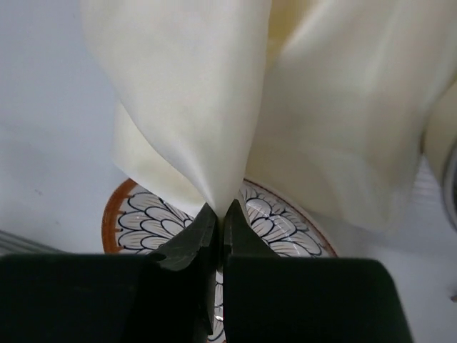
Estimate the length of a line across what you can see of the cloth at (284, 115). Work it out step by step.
Physical size ≈ 19.6 cm
Endpoints: (116, 115), (426, 115)
Size in pixels = 426 − 116 = 310 px
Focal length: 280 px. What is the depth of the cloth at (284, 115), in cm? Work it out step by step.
Depth = focal length × physical size ÷ size in pixels = 280 × 19.6 ÷ 310 = 17.7 cm
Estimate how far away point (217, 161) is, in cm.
13.5
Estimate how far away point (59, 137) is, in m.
0.26
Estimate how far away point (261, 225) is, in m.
0.22
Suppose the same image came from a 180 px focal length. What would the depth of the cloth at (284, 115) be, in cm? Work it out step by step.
Depth = focal length × physical size ÷ size in pixels = 180 × 19.6 ÷ 310 = 11.4 cm
